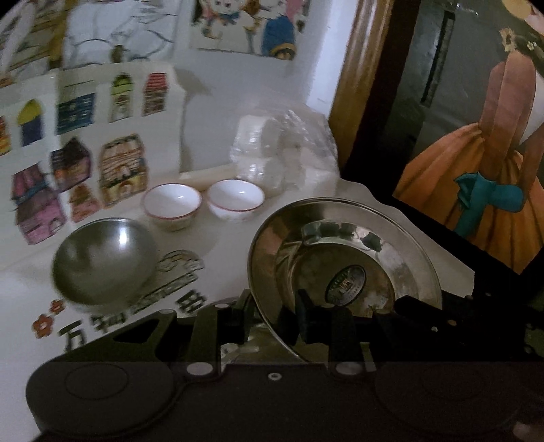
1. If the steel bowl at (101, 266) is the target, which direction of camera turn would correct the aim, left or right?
left
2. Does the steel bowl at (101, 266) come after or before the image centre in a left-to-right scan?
before
